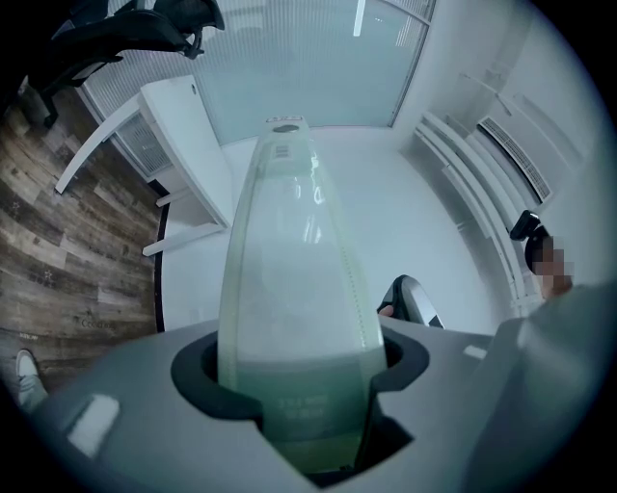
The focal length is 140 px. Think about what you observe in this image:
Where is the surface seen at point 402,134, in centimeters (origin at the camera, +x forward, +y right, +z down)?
(117.1, 100.7, -119.0)

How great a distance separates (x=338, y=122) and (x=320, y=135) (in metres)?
0.186

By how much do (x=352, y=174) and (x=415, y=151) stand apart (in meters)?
1.205

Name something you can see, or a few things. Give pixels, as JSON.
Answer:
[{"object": "board", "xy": [288, 259]}]

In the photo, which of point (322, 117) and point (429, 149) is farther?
point (429, 149)

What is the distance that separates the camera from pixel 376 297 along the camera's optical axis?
0.787 metres

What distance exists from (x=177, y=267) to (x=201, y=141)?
2.530 ft

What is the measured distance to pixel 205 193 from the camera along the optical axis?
552mm

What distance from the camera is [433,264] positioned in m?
0.880

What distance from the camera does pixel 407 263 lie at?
873 mm

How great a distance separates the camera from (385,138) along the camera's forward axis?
3.922 ft

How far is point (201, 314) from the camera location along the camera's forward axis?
2.217 ft

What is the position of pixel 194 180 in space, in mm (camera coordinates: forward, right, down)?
(467, -458, -259)

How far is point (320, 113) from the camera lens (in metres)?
0.865

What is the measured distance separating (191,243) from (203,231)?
18.6 centimetres

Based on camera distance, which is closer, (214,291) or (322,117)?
(214,291)

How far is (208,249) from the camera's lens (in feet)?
2.677

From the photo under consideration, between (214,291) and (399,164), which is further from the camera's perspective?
(399,164)
